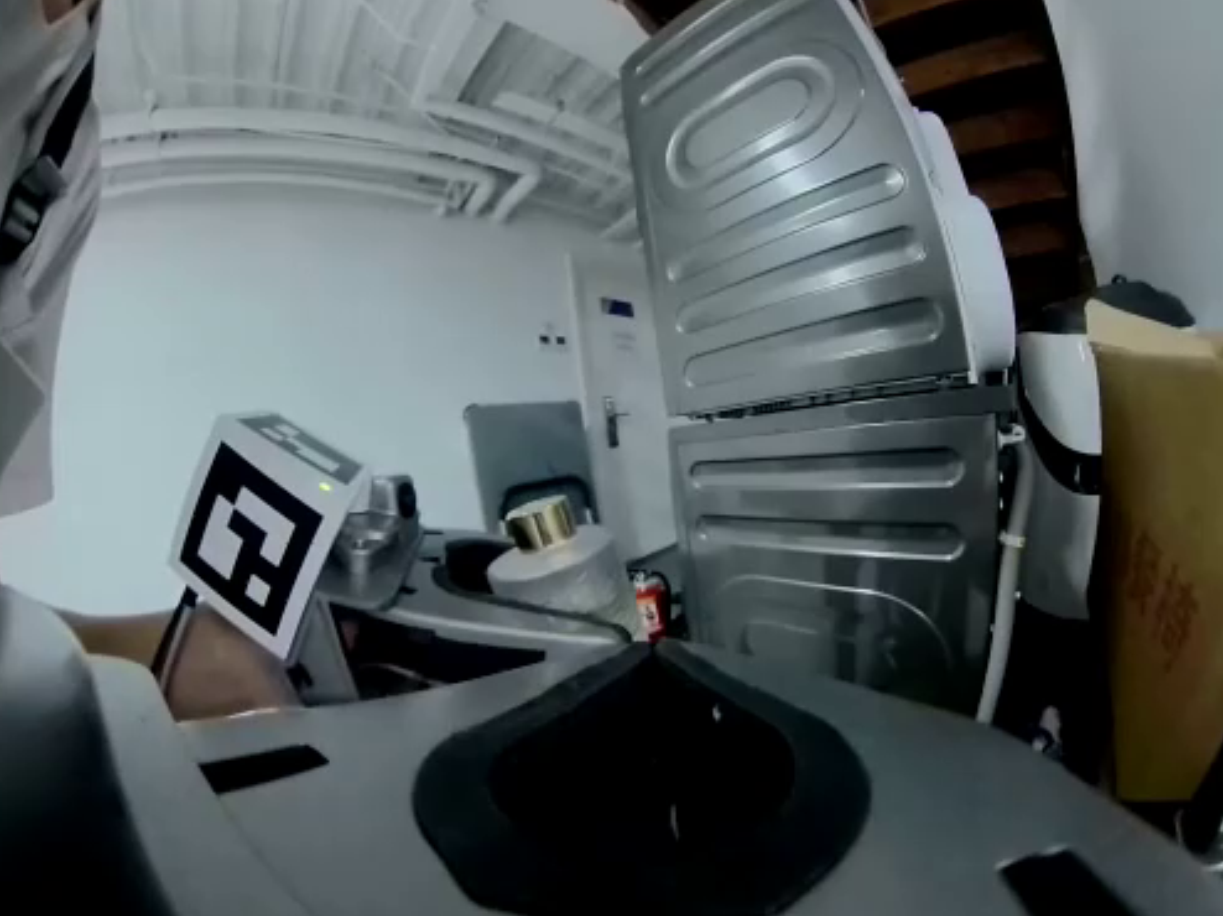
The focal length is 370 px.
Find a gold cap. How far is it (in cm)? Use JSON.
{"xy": [540, 526], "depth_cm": 16.3}
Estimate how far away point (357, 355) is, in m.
1.38
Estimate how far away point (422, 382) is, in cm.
158.2
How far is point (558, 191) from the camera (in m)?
2.02
